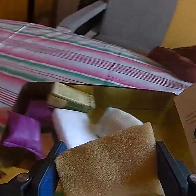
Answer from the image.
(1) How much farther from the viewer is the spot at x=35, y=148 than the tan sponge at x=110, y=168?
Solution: 10.1 cm
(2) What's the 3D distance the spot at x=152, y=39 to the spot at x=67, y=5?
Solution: 79.6 cm
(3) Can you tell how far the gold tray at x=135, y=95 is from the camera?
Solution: 30.5 cm
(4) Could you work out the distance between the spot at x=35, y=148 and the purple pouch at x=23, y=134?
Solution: 2.2 cm
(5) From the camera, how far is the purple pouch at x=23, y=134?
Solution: 19.6 cm
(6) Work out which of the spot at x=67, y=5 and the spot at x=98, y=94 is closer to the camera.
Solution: the spot at x=98, y=94
